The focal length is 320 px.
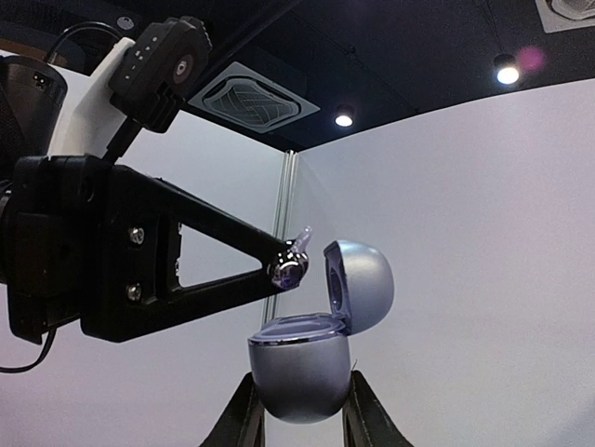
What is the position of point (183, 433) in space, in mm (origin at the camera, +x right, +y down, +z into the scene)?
(-306, 560, 676)

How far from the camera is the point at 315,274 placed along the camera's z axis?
0.802 m

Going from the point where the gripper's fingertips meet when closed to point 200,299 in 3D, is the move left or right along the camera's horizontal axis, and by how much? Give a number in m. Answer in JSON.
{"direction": "left", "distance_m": 0.038}

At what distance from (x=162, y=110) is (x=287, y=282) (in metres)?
0.094

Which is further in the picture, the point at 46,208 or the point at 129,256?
the point at 129,256

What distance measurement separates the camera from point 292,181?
3.104ft

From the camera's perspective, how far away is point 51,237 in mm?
81

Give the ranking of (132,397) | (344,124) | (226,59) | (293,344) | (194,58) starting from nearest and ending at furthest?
(293,344) → (194,58) → (132,397) → (226,59) → (344,124)

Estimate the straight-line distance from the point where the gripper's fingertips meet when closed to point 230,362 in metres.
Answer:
0.799

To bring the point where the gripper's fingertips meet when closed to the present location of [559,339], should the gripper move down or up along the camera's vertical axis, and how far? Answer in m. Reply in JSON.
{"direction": "down", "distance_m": 0.133}

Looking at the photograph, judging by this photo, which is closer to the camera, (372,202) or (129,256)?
(129,256)

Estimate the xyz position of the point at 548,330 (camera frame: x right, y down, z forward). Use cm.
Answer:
(40.1, 17.3, 38.0)

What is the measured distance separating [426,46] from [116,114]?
2514 mm

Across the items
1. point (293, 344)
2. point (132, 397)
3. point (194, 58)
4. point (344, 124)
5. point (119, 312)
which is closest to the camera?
point (293, 344)

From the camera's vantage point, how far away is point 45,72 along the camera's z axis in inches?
5.07

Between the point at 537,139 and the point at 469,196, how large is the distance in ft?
0.574

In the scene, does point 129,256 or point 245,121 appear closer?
point 129,256

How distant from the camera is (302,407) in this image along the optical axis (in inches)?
2.69

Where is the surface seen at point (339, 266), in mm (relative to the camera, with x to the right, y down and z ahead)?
(10, 11, 79)

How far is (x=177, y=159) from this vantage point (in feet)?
2.402

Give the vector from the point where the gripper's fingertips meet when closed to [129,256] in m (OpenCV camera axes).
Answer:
(-0.063, -0.040, 0.011)

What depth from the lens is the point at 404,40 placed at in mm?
2015

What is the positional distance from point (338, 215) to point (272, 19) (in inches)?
65.68

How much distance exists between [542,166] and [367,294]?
558 mm

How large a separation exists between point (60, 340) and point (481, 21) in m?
2.681

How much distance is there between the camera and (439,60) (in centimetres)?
211.7

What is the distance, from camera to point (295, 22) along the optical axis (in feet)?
6.535
